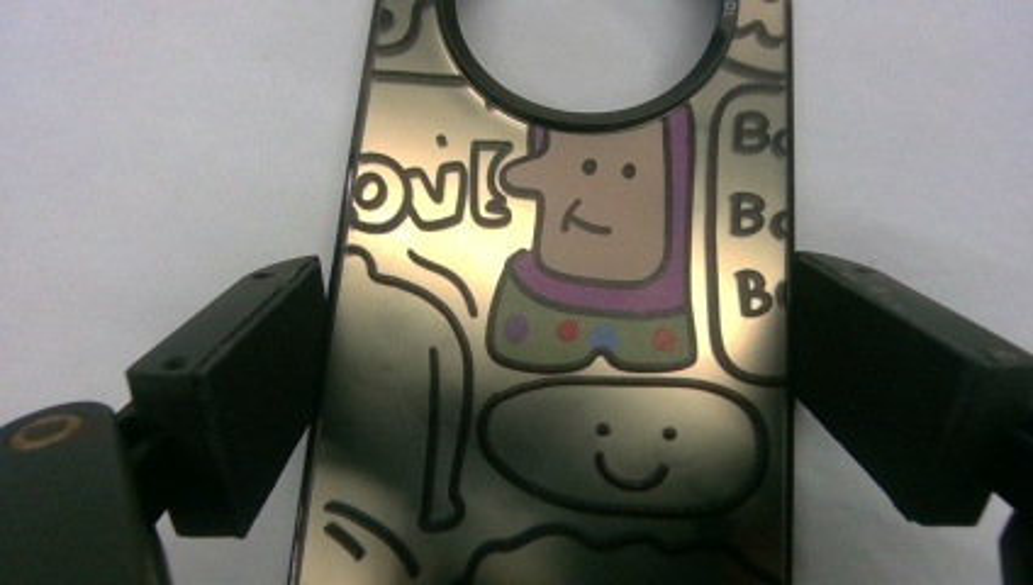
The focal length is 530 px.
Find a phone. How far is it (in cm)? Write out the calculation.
Location: (554, 432)
Edges: (334, 292), (783, 292)
Span in pixels = 783 − 334 = 449 px
True span ≈ 7.0 cm
Distance = focal length × true span / span in pixels = 530 × 7.0 / 449 = 8.3 cm
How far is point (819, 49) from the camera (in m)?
0.107
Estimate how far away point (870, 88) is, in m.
0.105
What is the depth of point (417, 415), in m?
0.079
